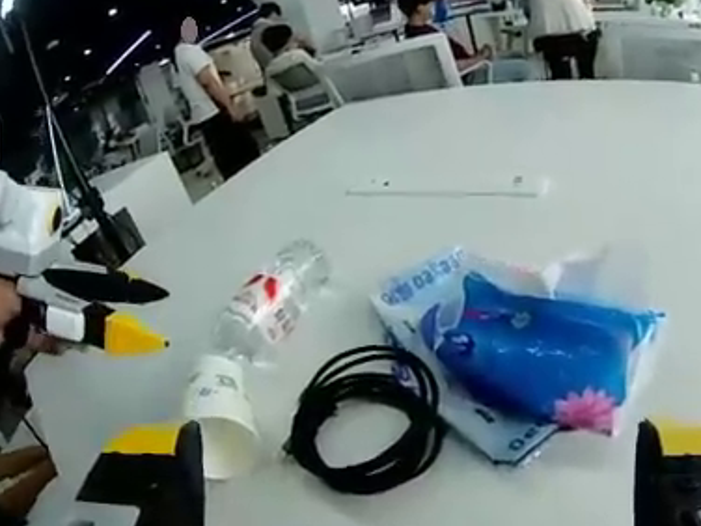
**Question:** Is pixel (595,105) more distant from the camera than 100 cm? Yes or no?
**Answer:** no

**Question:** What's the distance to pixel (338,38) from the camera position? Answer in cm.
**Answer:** 423.4 cm

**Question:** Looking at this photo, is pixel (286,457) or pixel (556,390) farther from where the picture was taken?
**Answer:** pixel (286,457)

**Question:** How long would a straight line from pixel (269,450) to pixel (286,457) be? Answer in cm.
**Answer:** 1.8 cm

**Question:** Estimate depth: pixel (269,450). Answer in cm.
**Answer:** 28.9 cm

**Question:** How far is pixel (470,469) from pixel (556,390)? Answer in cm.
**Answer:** 7.8 cm

